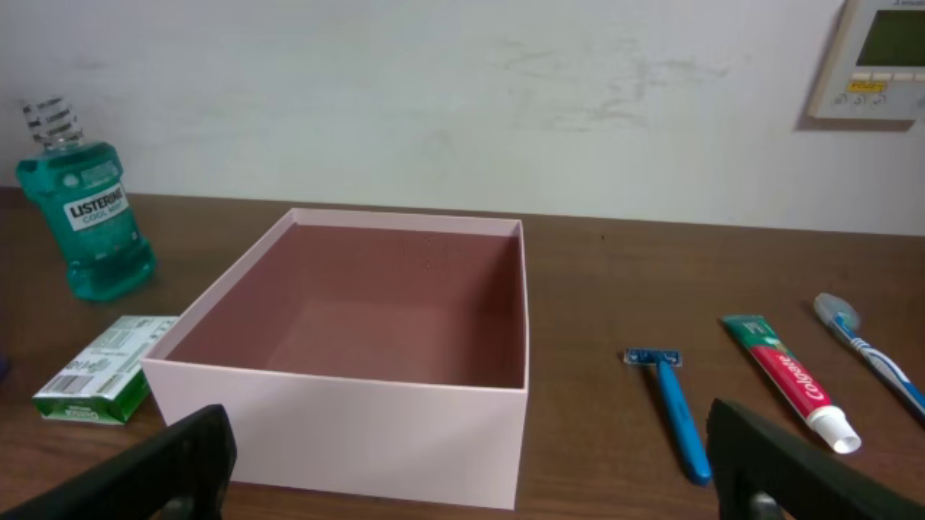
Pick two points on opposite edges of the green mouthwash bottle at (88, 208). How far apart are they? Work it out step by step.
Physical span ≈ 17.5 cm
Edges: (37, 102), (128, 291)
Span in the image = √((128 − 37)² + (291 − 102)²) = 210 px
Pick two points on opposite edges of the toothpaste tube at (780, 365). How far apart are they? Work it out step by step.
Physical span ≈ 13.6 cm
Edges: (739, 317), (853, 451)
Span in the image = √((853 − 739)² + (451 − 317)²) = 176 px
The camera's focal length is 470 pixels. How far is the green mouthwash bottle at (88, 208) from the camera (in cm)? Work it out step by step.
Depth = focal length × physical span / span in the image = 470 × 17.5 / 210 = 39.2 cm
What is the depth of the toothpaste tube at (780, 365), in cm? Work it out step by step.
Depth = focal length × physical span / span in the image = 470 × 13.6 / 176 = 36.3 cm
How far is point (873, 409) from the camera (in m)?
0.331
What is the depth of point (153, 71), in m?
0.588
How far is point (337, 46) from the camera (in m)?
0.552
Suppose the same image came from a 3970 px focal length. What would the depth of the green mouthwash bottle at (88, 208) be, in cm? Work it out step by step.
Depth = focal length × physical span / span in the image = 3970 × 17.5 / 210 = 330.8 cm
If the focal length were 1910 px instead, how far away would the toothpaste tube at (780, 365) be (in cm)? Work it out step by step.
Depth = focal length × physical span / span in the image = 1910 × 13.6 / 176 = 147.6 cm
